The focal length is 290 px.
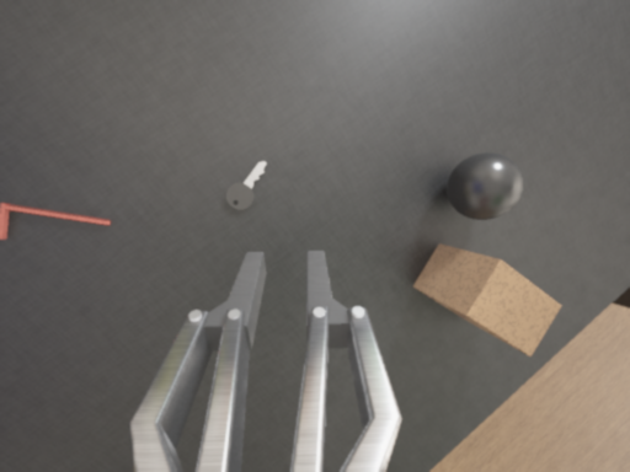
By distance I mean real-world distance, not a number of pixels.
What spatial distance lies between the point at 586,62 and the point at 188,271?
42.7 centimetres

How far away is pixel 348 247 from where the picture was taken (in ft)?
0.855

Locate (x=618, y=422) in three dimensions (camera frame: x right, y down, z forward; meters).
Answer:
(1.937, 1.191, 1.879)

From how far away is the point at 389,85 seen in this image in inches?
9.77

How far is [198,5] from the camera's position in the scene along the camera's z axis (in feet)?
0.676

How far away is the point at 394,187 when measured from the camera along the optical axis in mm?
263

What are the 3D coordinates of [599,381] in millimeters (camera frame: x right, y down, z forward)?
(1720, 881, 1776)

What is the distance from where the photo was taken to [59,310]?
212 mm

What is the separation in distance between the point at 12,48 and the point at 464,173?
1.058 feet

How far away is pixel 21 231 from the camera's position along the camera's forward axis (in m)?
0.200

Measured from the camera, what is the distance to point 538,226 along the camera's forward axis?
0.310m

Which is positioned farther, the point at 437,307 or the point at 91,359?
the point at 437,307

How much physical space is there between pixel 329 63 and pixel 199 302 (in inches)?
8.55

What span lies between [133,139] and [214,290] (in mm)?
126

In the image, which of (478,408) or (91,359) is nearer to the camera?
(91,359)

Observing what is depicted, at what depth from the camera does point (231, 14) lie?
0.695ft

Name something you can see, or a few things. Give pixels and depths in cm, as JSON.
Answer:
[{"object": "box", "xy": [489, 296], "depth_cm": 21.7}, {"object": "ball", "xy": [485, 186], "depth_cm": 22.7}, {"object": "hex key", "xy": [42, 213], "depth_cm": 19.8}]

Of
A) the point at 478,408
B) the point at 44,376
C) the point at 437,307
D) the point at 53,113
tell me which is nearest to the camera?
the point at 53,113
